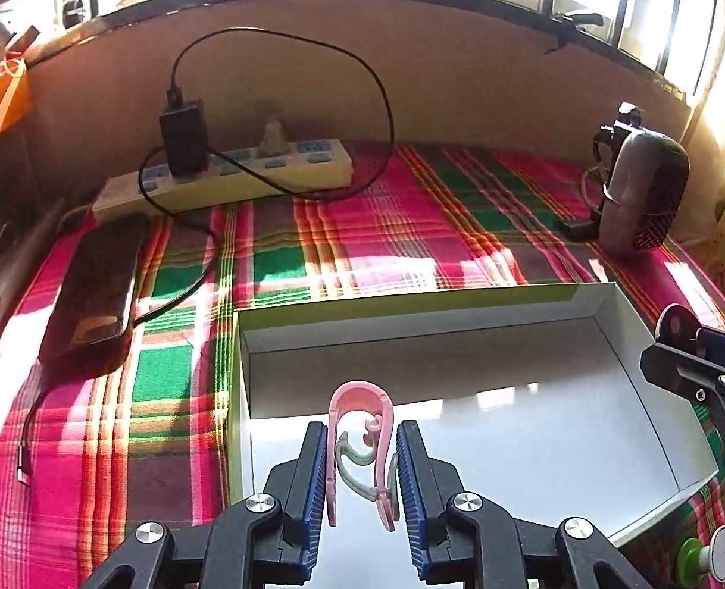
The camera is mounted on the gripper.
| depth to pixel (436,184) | 36 centimetres |
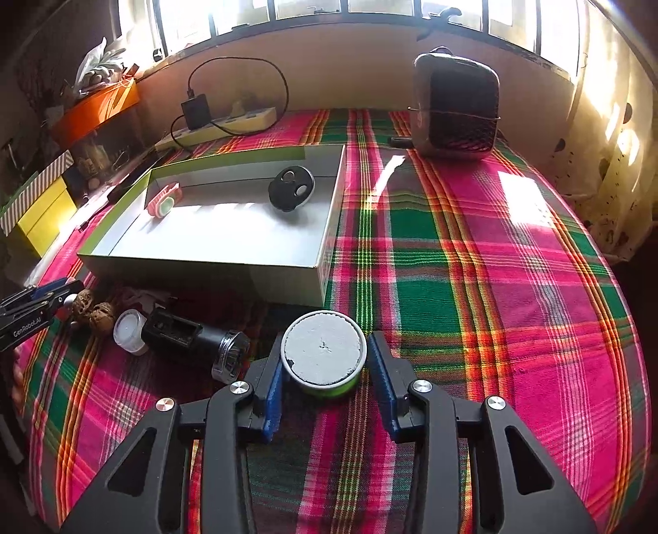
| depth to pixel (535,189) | 23 centimetres |
